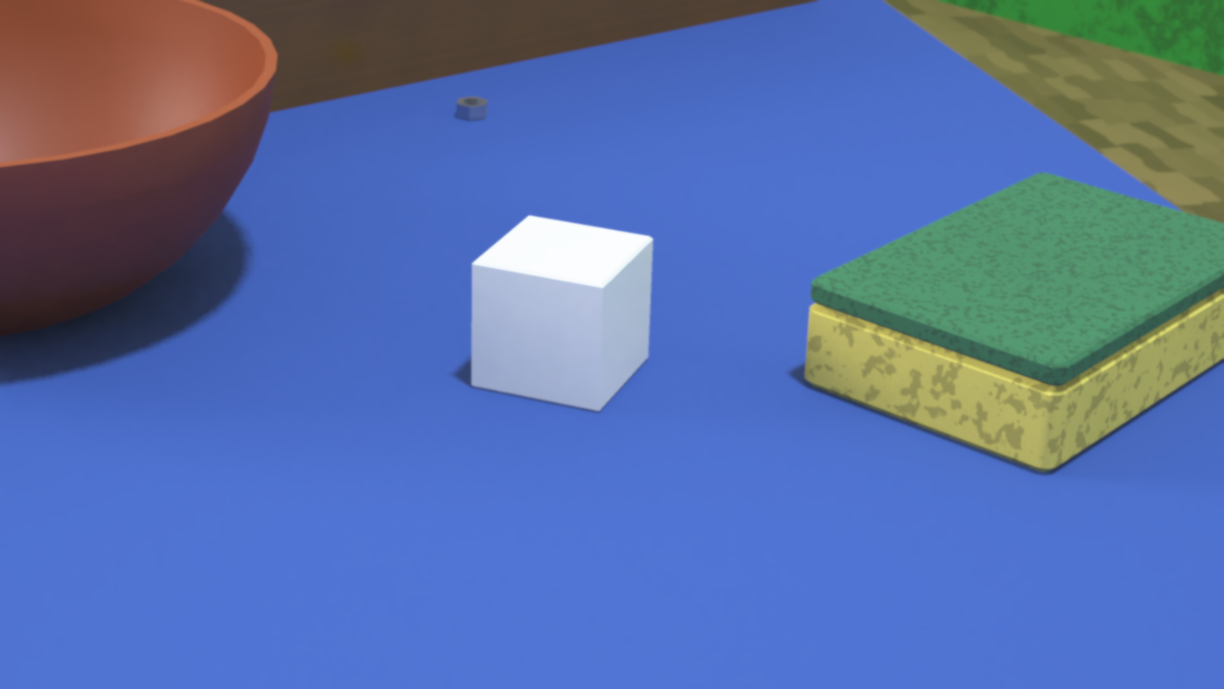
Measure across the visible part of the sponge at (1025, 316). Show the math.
Real size: about 9.9 cm
Edges: (844, 264), (1207, 368)
Size in pixels = sqrt((1207 - 844)^2 + (368 - 264)^2) = 378 px
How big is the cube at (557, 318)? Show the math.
Real size: about 4.7 cm
Edges: (544, 400), (574, 224)
Size in pixels = sqrt((574 - 544)^2 + (400 - 224)^2) = 179 px
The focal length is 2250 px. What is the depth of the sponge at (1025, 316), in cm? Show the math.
Distance = focal length * real size / size in pixels = 2250 * 9.9 / 378 = 58.9 cm
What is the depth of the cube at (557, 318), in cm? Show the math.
Distance = focal length * real size / size in pixels = 2250 * 4.7 / 179 = 59.1 cm
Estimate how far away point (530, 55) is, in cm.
80.7
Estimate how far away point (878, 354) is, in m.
0.549
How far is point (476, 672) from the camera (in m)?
0.444
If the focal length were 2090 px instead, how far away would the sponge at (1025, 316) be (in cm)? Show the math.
Distance = focal length * real size / size in pixels = 2090 * 9.9 / 378 = 54.7 cm
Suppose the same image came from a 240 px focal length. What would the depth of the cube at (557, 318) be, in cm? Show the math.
Distance = focal length * real size / size in pixels = 240 * 4.7 / 179 = 6.3 cm
